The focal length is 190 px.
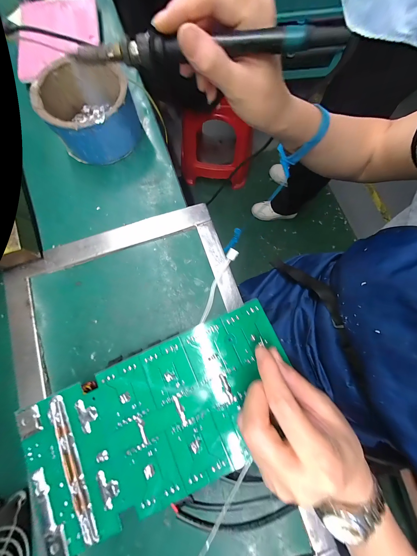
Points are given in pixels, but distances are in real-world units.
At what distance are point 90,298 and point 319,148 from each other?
37.6 centimetres

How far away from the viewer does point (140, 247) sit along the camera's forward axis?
276 mm

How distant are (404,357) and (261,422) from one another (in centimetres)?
13.4

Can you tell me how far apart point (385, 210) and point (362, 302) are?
4.490 ft

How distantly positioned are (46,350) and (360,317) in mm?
369

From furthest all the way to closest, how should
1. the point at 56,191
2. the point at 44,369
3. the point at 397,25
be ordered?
the point at 397,25
the point at 56,191
the point at 44,369

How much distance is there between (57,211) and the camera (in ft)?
0.923

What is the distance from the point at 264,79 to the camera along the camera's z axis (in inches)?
6.72

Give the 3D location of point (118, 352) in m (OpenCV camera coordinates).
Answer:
(-0.117, 0.097, 0.252)

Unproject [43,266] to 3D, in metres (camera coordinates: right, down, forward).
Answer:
(-0.227, -0.016, 0.267)

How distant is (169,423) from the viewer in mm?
184

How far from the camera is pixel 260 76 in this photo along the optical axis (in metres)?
0.169

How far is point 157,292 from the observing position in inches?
10.47

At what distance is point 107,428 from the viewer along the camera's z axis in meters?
0.184

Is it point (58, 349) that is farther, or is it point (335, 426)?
point (58, 349)

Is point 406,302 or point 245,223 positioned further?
point 245,223

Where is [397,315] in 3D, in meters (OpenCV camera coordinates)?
(0.158, 0.032, 0.162)

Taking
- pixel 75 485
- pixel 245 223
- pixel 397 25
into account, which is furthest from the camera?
pixel 245 223

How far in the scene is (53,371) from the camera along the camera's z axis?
0.244 meters

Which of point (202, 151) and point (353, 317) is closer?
point (353, 317)

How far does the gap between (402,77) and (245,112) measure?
1.683 feet

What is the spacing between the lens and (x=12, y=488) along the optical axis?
0.697 ft

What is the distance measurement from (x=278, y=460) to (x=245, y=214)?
3.700 ft
